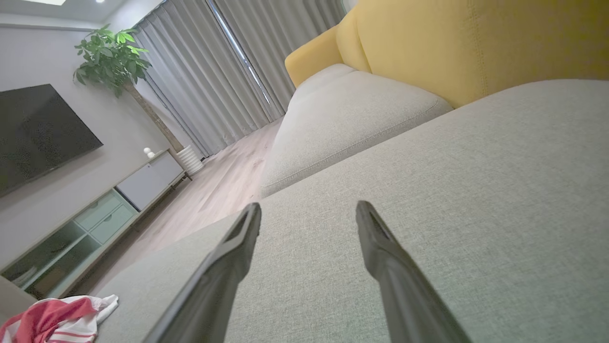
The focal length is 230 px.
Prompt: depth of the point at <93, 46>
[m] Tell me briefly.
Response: The point at <93, 46> sits about 2.46 m away.

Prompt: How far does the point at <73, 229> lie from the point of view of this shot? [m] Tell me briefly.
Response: Depth: 1.73 m.

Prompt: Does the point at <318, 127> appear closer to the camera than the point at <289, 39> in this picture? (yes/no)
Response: yes

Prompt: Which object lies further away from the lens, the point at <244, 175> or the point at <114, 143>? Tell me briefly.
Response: The point at <114, 143> is more distant.

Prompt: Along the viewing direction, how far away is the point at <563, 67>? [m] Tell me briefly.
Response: Somewhere near 0.43 m.

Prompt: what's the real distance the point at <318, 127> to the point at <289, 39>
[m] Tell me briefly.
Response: Estimated: 3.10 m.

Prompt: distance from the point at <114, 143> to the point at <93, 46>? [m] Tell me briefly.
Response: Roughly 1.08 m.

